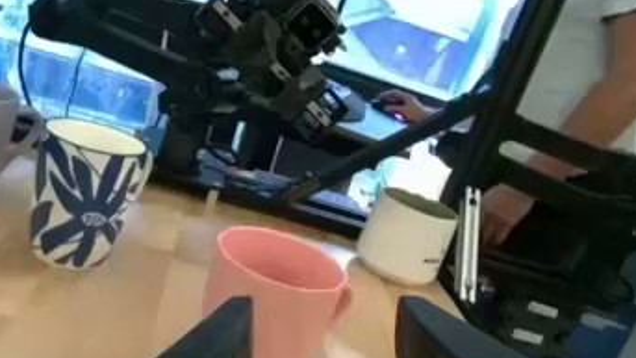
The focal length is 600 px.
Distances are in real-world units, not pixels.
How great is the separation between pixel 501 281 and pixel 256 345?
56.7cm

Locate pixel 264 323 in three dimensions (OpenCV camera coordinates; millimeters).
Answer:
(-33, 89, 361)

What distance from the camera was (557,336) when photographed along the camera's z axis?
881mm

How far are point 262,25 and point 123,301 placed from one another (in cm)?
30.0

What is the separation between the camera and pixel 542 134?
811 millimetres

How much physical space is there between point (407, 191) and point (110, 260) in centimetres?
38.6

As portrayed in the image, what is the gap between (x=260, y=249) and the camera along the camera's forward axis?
1.402 ft

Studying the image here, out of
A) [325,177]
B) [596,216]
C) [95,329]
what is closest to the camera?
[95,329]

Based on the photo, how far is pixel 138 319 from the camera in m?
0.441

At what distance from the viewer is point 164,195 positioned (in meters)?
0.719

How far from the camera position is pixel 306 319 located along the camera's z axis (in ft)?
1.201

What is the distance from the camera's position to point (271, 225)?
75.0 cm

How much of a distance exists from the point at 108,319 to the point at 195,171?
366mm

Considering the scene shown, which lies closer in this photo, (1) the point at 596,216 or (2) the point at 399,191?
(2) the point at 399,191

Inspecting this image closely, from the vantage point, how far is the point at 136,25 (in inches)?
24.91

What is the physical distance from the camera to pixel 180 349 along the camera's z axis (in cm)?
8.0

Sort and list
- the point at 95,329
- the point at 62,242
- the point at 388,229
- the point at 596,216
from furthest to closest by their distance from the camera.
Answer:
the point at 596,216
the point at 388,229
the point at 62,242
the point at 95,329

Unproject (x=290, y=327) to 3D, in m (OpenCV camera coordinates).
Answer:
(-0.018, 0.091, 0.364)

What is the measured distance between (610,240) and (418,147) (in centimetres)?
29.6

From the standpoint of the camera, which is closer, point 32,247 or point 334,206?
point 32,247

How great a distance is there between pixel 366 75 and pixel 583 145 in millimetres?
3018

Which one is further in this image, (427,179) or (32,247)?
(427,179)

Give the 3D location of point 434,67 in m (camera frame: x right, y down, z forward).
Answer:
(0.705, -0.675, 3.794)
